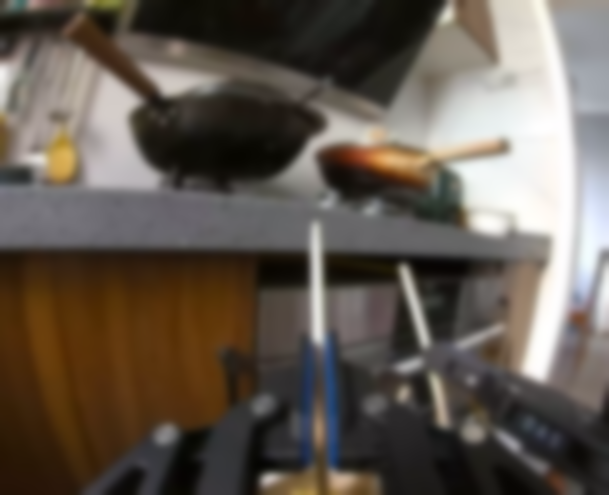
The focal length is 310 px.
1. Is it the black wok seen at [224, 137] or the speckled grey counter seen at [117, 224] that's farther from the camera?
black wok
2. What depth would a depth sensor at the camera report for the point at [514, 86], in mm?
920
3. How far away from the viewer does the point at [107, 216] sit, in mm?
190
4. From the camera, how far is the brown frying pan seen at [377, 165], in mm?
649
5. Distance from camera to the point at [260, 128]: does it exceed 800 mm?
nope
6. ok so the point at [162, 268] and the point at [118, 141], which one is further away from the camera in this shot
point at [118, 141]
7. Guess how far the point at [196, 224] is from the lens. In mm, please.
229
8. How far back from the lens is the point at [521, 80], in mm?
888
